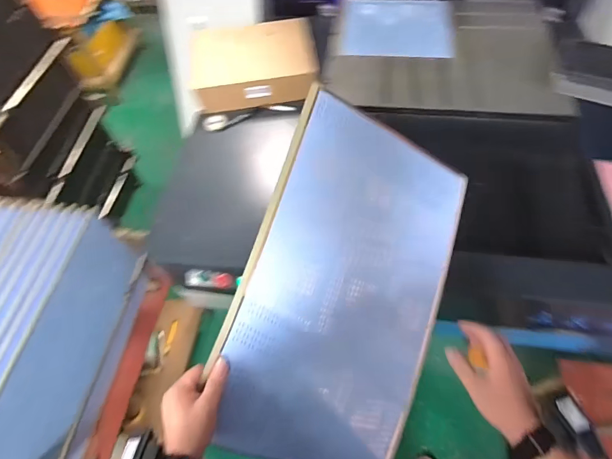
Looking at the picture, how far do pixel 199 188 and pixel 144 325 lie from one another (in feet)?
1.337

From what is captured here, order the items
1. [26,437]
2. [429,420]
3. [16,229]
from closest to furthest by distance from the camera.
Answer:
[26,437] → [16,229] → [429,420]

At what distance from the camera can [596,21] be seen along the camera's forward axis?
113.5cm

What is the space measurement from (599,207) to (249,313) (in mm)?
827

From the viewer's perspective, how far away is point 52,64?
4.208ft

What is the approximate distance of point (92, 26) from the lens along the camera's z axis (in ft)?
7.189

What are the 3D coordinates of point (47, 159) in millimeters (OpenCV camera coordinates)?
(-933, -255, 1364)

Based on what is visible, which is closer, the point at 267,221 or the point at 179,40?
the point at 267,221

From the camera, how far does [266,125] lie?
1.055m

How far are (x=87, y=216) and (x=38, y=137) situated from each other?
2.237 ft

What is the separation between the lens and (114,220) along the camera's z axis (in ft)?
5.689

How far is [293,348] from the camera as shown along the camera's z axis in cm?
53.3

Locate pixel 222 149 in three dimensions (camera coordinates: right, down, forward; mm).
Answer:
(-230, -223, 1039)

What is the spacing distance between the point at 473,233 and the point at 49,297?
91.5 cm

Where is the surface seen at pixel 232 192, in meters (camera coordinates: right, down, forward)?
(-0.206, -0.106, 1.067)

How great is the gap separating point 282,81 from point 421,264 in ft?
2.120

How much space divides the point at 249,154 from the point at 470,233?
2.021ft

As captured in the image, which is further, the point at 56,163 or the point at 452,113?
the point at 56,163

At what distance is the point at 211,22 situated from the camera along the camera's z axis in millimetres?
1196

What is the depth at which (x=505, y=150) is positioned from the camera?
825mm

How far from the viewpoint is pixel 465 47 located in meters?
1.129

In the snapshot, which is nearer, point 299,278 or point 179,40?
point 299,278

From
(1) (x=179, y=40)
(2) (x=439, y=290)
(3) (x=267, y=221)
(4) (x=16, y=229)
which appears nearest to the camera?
(3) (x=267, y=221)
